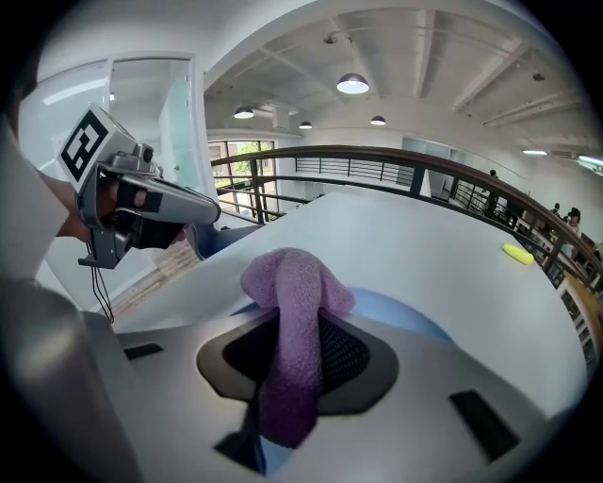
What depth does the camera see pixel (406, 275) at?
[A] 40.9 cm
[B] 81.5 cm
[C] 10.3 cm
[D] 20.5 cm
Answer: D
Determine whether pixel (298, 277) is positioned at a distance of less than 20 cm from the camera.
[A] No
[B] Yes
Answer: B
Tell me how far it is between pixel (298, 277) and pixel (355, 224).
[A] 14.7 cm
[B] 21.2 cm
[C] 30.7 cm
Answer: C
